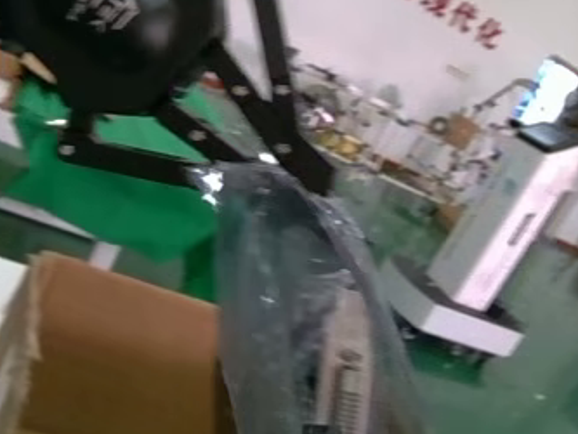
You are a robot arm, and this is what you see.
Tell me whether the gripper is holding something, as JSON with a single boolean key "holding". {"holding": true}
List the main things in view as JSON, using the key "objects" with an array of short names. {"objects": ["black gripper", "clear plastic bag", "cardboard box", "green cloth", "white machine on a wheeled base", "screen", "red characters on the wall"]}
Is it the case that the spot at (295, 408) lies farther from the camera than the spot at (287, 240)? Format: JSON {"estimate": false}
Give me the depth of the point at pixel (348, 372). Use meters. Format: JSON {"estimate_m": 0.17}
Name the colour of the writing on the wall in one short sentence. The writing on the wall is red.
